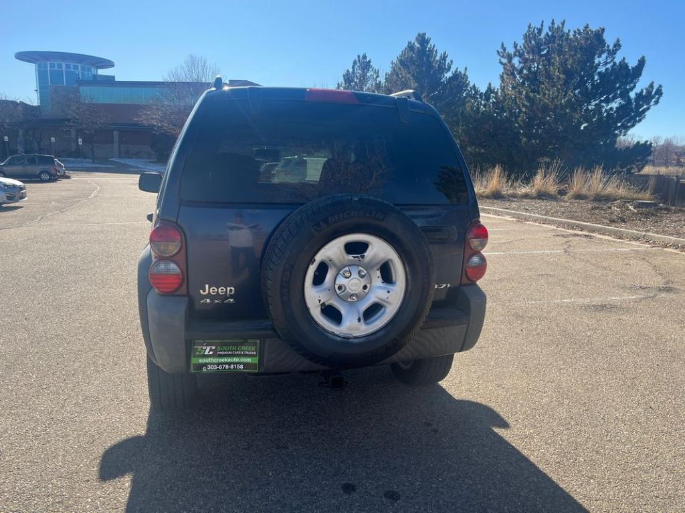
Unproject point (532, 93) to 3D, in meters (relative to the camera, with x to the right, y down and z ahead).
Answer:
(9.73, -8.36, 27.38)

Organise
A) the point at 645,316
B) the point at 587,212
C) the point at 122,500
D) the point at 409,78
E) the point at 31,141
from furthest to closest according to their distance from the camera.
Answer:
the point at 31,141 > the point at 409,78 > the point at 587,212 > the point at 645,316 > the point at 122,500

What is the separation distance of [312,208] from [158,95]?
195 feet

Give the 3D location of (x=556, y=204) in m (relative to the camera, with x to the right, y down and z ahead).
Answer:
(6.41, -1.55, 15.95)

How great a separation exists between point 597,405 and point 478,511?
5.28 ft

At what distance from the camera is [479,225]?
135 inches

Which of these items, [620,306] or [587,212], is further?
[587,212]

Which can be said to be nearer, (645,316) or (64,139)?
(645,316)

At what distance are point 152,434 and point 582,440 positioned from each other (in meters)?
2.63

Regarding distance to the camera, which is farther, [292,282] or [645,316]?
[645,316]

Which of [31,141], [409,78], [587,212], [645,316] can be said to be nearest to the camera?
[645,316]

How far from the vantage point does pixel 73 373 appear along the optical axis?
409 cm

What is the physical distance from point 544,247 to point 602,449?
23.0 ft

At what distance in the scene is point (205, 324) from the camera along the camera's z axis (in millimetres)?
2924

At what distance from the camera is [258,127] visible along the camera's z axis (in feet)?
10.7

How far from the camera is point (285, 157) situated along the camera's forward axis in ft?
11.2

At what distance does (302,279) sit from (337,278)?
20 centimetres

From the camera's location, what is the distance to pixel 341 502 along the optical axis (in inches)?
104

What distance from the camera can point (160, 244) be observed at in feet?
9.39

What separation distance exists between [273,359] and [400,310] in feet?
2.45

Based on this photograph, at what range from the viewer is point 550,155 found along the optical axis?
27.6 m

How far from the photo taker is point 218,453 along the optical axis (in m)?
3.06

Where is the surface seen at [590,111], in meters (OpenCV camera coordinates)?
(12.45, -7.31, 26.81)
